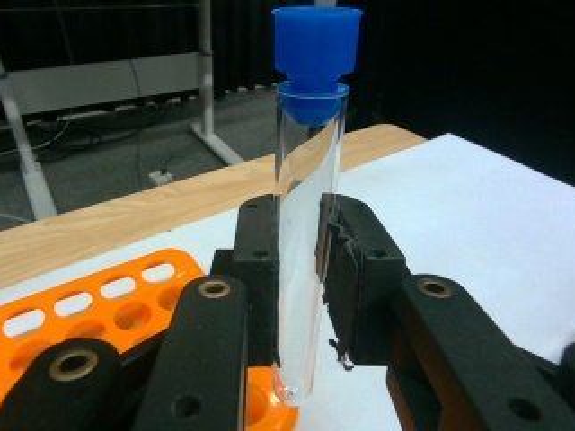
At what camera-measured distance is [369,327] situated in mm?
80

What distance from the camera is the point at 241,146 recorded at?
1829 millimetres

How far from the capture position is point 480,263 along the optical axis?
0.323m

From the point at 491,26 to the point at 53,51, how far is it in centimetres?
158.8

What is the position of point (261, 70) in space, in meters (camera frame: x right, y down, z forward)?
(-0.163, -0.885, 2.382)

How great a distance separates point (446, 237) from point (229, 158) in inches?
54.44

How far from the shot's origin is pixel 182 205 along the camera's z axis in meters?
0.380

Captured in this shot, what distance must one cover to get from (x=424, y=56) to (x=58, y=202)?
1311 millimetres

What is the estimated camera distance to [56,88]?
1379 millimetres

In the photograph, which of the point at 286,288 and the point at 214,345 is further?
the point at 286,288

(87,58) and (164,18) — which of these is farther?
(164,18)

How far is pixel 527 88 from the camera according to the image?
899mm

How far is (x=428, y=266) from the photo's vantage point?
31.4 centimetres

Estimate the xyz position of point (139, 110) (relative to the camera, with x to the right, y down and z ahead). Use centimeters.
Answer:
(-79.7, -56.4, 204.8)

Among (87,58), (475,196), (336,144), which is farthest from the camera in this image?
(87,58)

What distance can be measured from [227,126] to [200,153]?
0.323 metres

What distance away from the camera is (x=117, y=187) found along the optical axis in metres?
1.464
